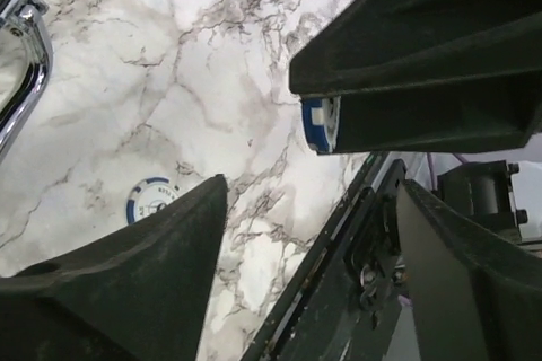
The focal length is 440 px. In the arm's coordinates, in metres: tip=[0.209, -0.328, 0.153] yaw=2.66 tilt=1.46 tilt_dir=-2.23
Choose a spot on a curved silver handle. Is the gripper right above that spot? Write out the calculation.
Curved silver handle: pixel (25, 23)
Spot straight below the gripper: (83, 245)
Offset right in the image ≈ -0.066 m
Offset up in the image ≈ 0.075 m
Image right, in the arm's axes = (cos(yaw), sin(yaw)) = (cos(2.66), sin(2.66)) = (-0.886, 0.463)
Image up, in the arm's axes = (-sin(yaw), cos(yaw)) = (-0.463, -0.886)
Move = offset right × image right + offset up × image up = -0.066 × (-0.886, 0.463) + 0.075 × (-0.463, -0.886) = (0.024, -0.097) m
Target = tip + move = (0.209, -0.328) + (0.024, -0.097) = (0.233, -0.425) m
Distance to move = √(0.024² + (-0.097)²) = 0.100 m
Lined up (within 0.02 m)? 0.100 ≥ 0.02, so no
